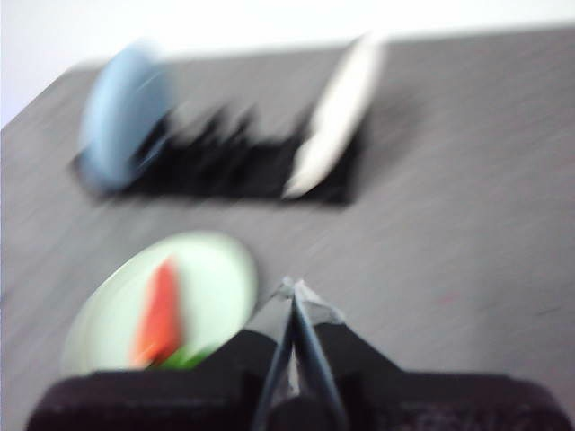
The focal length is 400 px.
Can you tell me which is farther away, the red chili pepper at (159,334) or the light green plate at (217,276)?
I think the light green plate.
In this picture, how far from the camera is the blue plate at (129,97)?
About 19.3 in from the camera.
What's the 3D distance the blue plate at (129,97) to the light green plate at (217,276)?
They're about 9.4 in apart.
